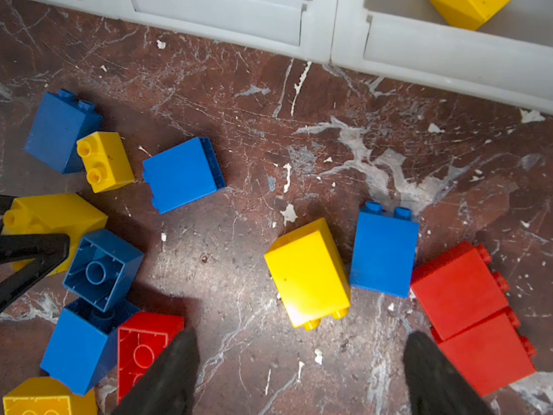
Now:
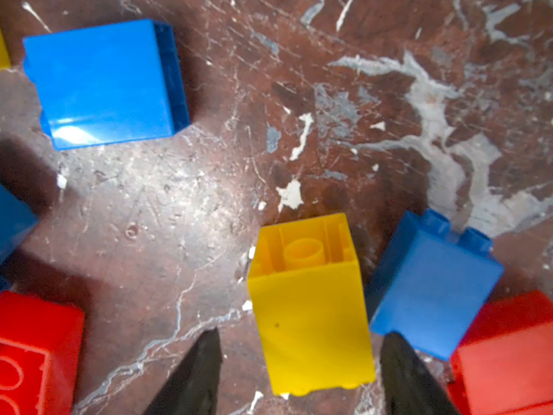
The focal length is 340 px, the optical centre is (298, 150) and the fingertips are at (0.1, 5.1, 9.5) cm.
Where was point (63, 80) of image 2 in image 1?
[161, 176]
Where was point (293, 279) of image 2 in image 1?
[286, 249]
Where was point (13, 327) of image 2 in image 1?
[146, 324]
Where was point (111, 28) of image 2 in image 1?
[181, 145]
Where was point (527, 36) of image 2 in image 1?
[394, 89]
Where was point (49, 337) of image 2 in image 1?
[166, 326]
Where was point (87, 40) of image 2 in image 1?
[171, 154]
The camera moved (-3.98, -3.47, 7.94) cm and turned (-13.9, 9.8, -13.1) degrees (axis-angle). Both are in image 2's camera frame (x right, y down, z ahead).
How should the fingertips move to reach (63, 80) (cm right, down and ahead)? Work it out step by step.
In image 1: (161, 176)
Lens distortion: small, but non-square pixels can throw off triangulation
Depth ≈ 9.9 cm
Right of the camera ≈ -6.9 cm
Down from the camera ≈ -1.9 cm
Offset = (right, down, depth) - fingertips = (-6.9, -1.9, 9.9) - (0.1, 5.1, 9.5) = (-7.0, -7.0, 0.4) cm
Is that point where the fingertips would close? no
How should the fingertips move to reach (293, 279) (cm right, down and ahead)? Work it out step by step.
In image 1: (286, 249)
Lens distortion: small
With the camera's turn undone = (286, 249) rotated by (13.9, -9.8, 13.1) degrees = (216, 154)
Disparity in y = 154 - 279 = -125 px
Pixels from centre = 154 - 150 = 4 px
Depth = (focal length × move down - pixels from centre × move ahead) / disparity = (340 × (-3.47) - 4 × 7.94) / (-125) = (-1179.8 - 31.76) / (-125) = -1211.56 / (-125) = 9.7 cm
Right of the camera ≈ -0.2 cm
Down from the camera ≈ 3.4 cm
Offset = (right, down, depth) - fingertips = (-0.2, 3.4, 9.7) - (0.1, 5.1, 9.5) = (-0.3, -1.7, 0.2) cm
Is that point where the fingertips would close? maybe
